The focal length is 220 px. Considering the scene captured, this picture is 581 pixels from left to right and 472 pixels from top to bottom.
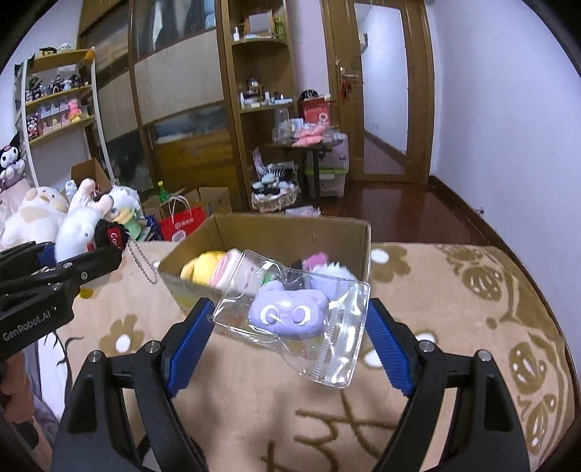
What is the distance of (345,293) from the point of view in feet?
0.376

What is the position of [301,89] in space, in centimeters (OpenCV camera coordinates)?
(9.7, -117.0, 144.0)

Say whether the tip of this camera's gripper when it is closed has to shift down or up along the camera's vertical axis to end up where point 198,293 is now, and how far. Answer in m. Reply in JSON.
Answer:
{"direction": "down", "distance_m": 0.022}

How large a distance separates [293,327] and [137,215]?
3.668 ft

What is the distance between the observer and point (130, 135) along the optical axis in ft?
3.976

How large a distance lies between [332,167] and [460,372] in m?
1.476

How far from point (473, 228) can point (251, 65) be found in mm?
1835

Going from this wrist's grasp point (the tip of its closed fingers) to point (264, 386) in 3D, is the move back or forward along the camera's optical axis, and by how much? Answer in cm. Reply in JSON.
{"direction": "forward", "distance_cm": 9.0}

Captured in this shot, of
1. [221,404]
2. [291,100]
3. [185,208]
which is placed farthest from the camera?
[291,100]

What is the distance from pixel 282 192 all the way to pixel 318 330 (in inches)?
46.97

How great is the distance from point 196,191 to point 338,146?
0.950 metres

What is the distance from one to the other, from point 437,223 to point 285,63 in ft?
4.745

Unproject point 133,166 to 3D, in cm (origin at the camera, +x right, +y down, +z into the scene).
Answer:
(-123.7, -59.4, 139.1)

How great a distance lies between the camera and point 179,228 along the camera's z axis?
944mm

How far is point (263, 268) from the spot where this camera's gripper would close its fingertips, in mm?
26

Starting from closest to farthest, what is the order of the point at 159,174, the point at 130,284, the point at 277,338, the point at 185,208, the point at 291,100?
the point at 277,338, the point at 130,284, the point at 185,208, the point at 291,100, the point at 159,174

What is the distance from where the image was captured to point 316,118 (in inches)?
56.19

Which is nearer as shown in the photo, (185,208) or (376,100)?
(185,208)

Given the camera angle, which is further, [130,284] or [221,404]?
[130,284]

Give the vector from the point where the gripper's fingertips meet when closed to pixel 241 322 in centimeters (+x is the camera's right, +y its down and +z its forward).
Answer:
(-2.6, 0.5, -2.0)

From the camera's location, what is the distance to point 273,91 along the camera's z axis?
3.935ft

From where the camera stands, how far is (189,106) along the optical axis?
106.1 centimetres

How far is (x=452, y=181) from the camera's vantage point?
1413mm

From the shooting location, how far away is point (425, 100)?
1.343 m

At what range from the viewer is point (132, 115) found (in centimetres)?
107.7

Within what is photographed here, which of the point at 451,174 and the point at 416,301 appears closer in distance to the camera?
the point at 416,301

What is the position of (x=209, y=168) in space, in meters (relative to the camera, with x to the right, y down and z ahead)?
(-0.525, -0.479, 1.359)
